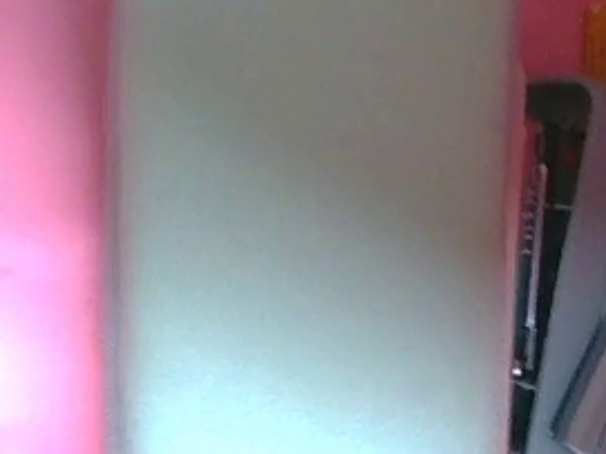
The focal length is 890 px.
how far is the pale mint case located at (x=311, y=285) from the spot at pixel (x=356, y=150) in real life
They're about 1.0 inches apart.

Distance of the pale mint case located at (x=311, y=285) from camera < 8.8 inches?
yep

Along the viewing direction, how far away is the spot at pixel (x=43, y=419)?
I'd estimate 8.2 inches.

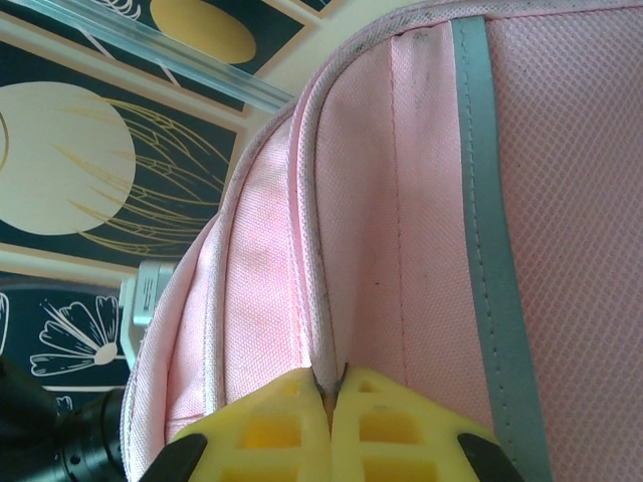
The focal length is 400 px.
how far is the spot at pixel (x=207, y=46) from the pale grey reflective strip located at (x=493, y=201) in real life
They're about 29.4 inches apart.

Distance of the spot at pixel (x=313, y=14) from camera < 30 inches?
yep

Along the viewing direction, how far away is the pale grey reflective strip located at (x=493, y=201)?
I'd estimate 3.9 inches.

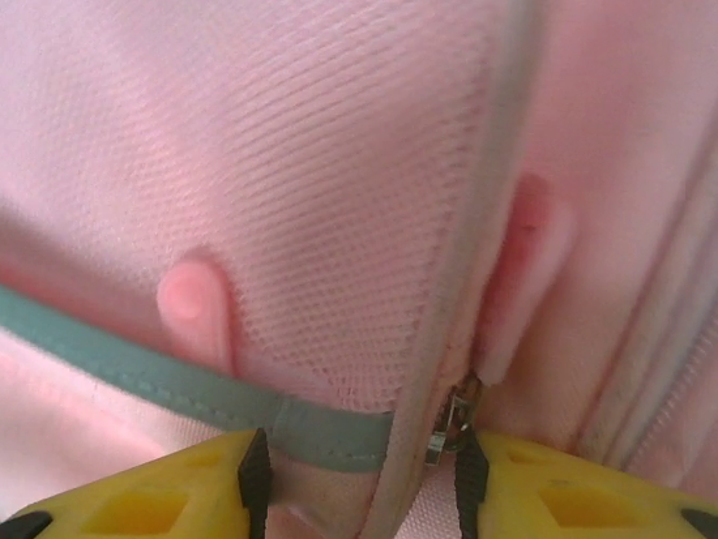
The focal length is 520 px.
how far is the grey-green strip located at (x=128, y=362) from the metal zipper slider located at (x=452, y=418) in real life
They're about 2.4 inches apart.

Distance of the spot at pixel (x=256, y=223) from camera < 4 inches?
yep

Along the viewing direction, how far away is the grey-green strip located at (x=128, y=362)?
I'd estimate 3.8 inches.

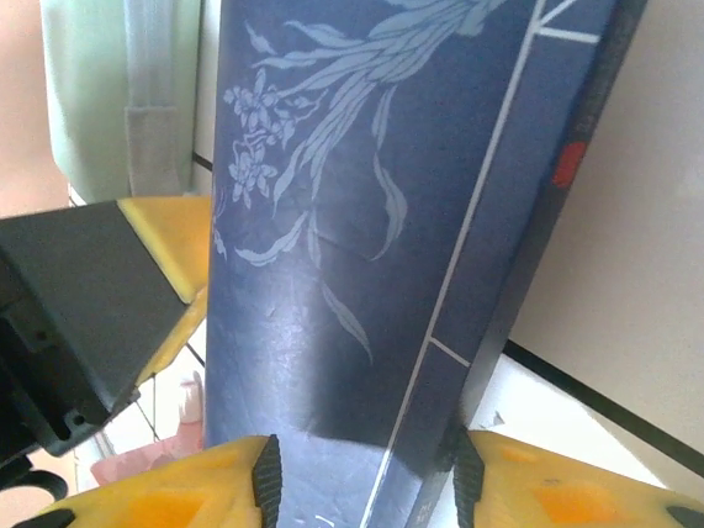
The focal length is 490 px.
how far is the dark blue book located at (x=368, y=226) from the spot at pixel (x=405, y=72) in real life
They're about 1.0 inches apart.

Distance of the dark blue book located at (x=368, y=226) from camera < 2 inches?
nope

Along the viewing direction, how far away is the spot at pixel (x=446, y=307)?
I'd estimate 3.2 inches.

